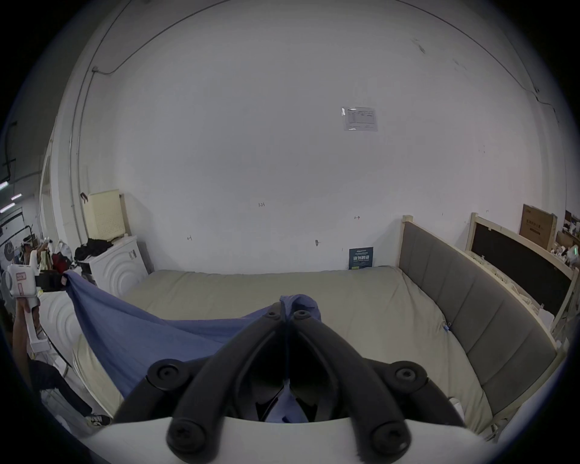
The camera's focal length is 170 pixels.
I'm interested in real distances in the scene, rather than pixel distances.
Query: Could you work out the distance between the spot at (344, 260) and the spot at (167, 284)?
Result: 1331 mm
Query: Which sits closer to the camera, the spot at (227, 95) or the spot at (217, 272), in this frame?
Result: the spot at (227, 95)
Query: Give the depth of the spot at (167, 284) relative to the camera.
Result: 1042 mm
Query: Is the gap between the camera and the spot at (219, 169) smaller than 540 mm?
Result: nope
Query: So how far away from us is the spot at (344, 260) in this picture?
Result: 1163 mm
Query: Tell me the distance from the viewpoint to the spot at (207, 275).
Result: 1186 mm
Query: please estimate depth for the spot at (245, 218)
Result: 1142 mm
